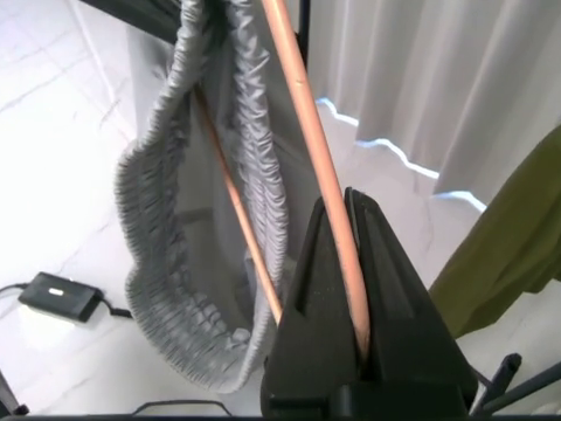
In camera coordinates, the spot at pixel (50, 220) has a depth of 139.9 cm.
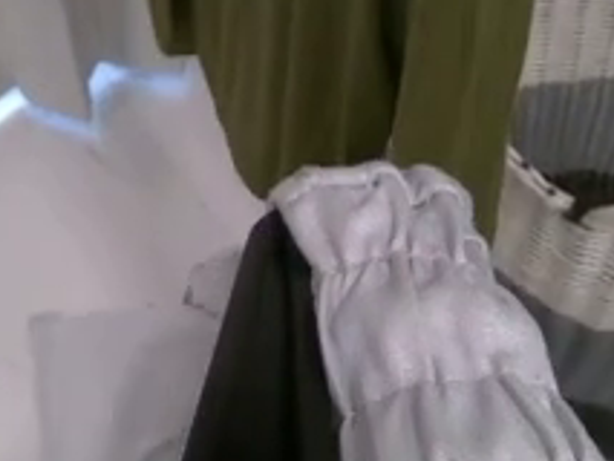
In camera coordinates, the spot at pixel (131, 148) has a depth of 138.7 cm.
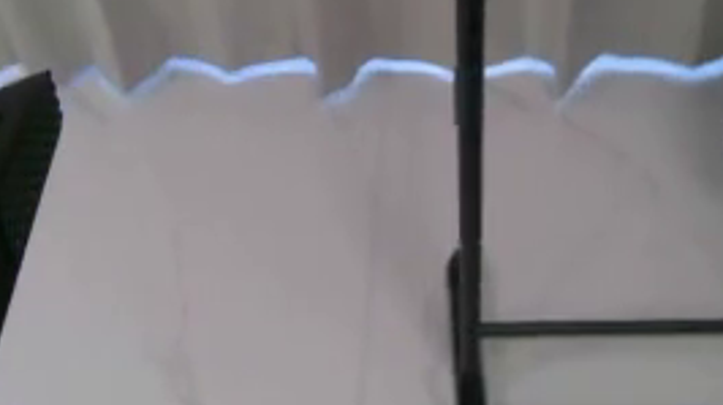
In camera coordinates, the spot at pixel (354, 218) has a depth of 141.4 cm.
